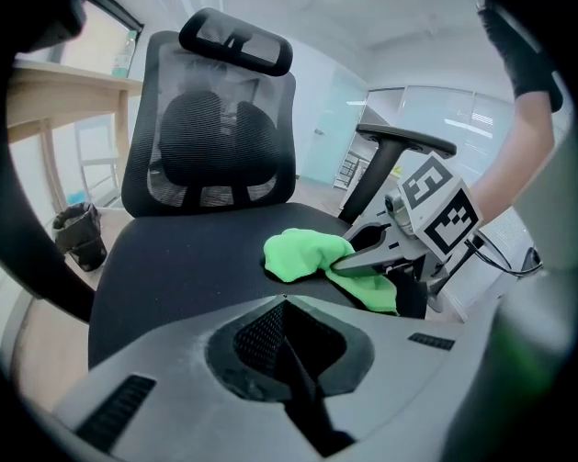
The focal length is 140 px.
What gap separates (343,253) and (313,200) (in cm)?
189.1

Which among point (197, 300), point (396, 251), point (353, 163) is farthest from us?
point (353, 163)

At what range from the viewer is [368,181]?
1.025ft

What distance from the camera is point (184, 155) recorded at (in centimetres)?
22.7

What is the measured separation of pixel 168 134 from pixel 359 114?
325.6 cm

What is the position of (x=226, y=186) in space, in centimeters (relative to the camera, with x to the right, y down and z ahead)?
(-18.1, -12.9, 37.2)

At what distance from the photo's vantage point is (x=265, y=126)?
1.101ft

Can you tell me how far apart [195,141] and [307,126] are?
251.6cm

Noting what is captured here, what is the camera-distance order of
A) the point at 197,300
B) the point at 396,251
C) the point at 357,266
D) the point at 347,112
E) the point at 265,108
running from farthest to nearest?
the point at 347,112 > the point at 265,108 > the point at 357,266 > the point at 396,251 > the point at 197,300

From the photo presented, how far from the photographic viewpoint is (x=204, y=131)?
0.24 meters

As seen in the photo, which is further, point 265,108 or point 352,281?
point 265,108

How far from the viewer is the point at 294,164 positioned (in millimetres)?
418

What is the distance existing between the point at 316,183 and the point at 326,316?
3.01m

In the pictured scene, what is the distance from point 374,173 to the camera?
0.30 m

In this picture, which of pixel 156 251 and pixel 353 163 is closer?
pixel 156 251

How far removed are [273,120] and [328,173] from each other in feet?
8.83

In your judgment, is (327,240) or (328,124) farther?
(328,124)

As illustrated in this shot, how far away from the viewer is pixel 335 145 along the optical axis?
7.866 ft

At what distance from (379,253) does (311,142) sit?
8.872ft

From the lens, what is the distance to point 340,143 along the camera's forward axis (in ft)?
7.86

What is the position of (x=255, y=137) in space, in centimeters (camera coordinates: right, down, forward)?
(-8.7, -25.3, 32.6)

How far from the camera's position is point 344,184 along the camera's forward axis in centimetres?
321.9

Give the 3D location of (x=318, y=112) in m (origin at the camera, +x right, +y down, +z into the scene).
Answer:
(0.524, -2.054, 1.954)
